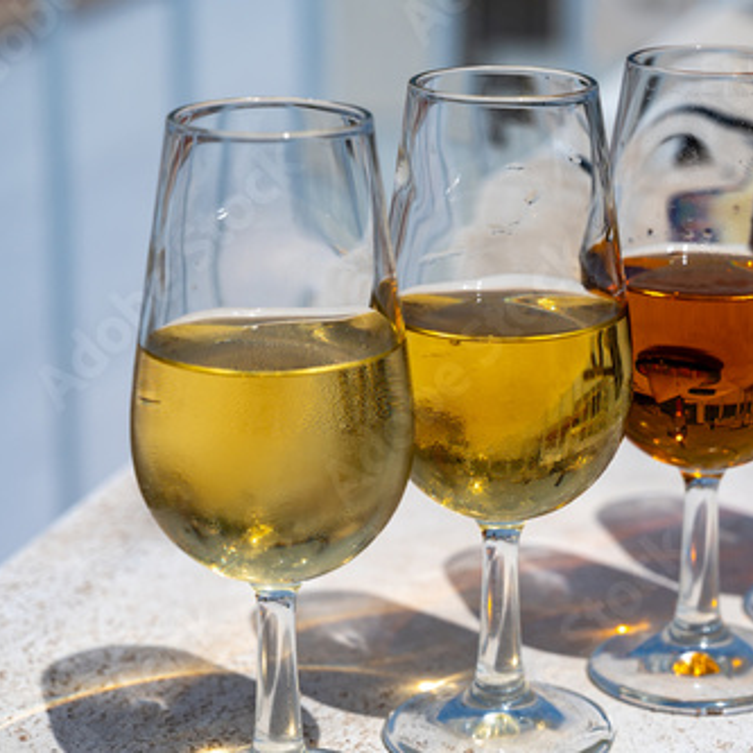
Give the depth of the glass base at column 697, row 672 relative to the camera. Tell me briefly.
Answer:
657 mm or so.
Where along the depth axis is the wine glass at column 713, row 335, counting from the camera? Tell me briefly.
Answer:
Around 627 mm.
